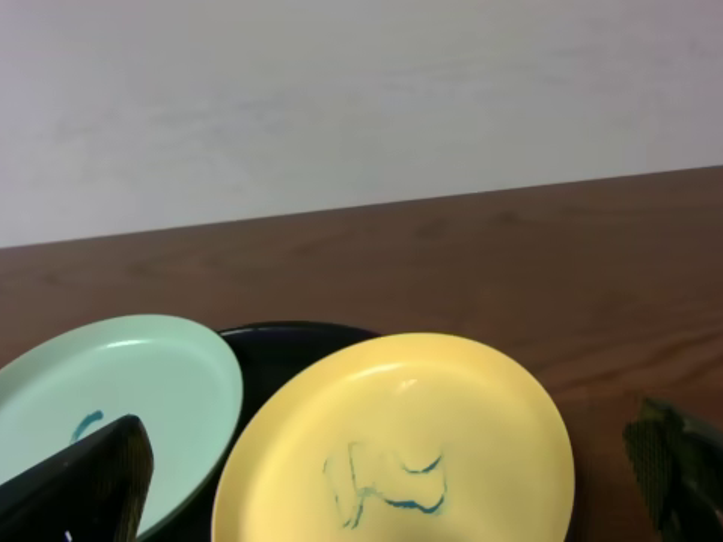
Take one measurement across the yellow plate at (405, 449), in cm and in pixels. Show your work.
Real span ≈ 17.8 cm
Opposite edges: (241, 438), (567, 438)
Span in the image = 567 − 241 = 326 px
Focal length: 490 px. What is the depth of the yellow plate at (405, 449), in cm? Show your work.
Distance = focal length × real span ÷ span in the image = 490 × 17.8 ÷ 326 = 26.8 cm
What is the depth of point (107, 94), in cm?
55.8
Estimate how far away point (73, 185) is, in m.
0.617
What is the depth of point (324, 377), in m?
0.317
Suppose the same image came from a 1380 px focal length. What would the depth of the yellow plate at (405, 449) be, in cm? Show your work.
Distance = focal length × real span ÷ span in the image = 1380 × 17.8 ÷ 326 = 75.3 cm
